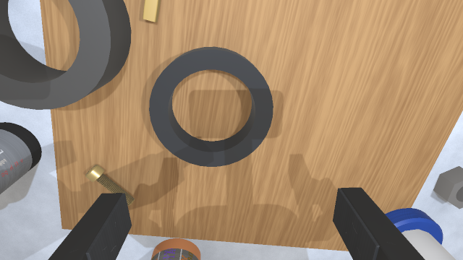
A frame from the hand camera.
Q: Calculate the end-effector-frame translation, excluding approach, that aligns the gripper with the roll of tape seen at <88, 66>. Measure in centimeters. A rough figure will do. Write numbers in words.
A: left ten centimetres / up four centimetres
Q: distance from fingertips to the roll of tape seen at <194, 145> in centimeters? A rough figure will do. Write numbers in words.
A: fourteen centimetres
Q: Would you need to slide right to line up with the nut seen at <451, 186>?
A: yes
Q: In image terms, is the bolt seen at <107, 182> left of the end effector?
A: yes
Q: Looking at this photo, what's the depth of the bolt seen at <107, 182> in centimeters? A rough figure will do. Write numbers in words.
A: twenty-six centimetres
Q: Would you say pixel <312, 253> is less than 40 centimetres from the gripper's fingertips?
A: yes
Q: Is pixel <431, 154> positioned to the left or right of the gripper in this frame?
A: right
